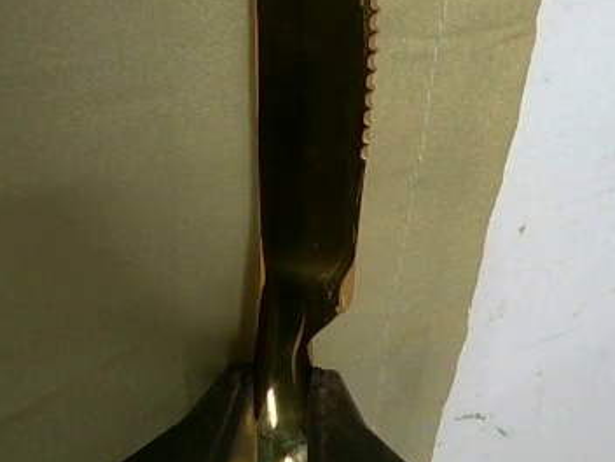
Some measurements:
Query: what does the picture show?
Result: A close-up of a gold-toned table knife with a serrated edge, between two dark gripper fingertips, above a tan cloth lying on a white surface.
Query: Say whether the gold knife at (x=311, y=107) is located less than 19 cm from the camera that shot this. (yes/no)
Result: Yes.
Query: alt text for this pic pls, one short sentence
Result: A shiny gold serrated knife over tan fabric, with dark gripper fingers at the bottom edge.
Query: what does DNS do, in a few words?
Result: Translates domain names into IP addresses
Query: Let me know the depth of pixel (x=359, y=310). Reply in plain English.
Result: The distance from the camera to pixel (x=359, y=310) is 15.1 cm.
